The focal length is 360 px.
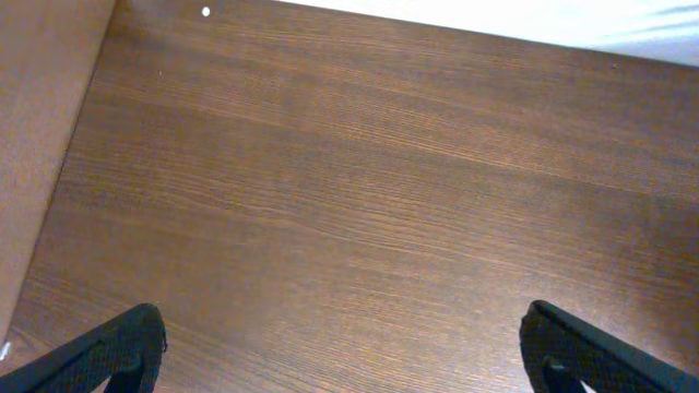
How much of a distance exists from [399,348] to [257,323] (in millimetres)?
140

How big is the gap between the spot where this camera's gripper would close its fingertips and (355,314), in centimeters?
26.4

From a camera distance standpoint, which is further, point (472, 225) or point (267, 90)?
point (267, 90)

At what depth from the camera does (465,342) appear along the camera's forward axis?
1.110ft

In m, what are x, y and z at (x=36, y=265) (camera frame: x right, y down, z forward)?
(-0.326, 0.071, 0.364)

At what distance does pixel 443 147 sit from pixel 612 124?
17.8 centimetres

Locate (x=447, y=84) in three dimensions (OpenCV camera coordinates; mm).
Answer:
(104, -121, 381)

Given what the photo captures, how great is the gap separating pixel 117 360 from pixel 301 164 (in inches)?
12.00

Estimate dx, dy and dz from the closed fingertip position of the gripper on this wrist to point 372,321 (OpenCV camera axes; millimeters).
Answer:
(23, 87, 249)

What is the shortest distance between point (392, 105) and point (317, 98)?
81 millimetres

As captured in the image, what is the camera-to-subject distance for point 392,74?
385 millimetres

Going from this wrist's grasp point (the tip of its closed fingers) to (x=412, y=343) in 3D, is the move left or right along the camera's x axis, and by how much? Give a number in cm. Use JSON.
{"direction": "right", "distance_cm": 6.0}

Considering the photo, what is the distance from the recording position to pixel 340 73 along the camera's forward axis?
1.269 feet

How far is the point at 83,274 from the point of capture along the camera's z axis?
1.185 ft

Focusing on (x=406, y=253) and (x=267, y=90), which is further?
(x=267, y=90)

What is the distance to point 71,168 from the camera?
1.247 feet

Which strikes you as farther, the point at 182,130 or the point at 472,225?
the point at 182,130

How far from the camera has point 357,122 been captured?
1.237 ft

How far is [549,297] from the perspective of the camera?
0.342 meters

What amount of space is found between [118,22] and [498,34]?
0.433m

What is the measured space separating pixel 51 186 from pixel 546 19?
54.2 centimetres

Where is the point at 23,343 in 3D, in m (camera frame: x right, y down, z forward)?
(-0.327, 0.146, 0.352)

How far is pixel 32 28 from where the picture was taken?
0.327 meters

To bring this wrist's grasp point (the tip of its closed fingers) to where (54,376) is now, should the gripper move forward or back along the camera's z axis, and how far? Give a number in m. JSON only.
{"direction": "back", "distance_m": 0.034}

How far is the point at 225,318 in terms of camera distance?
0.349m
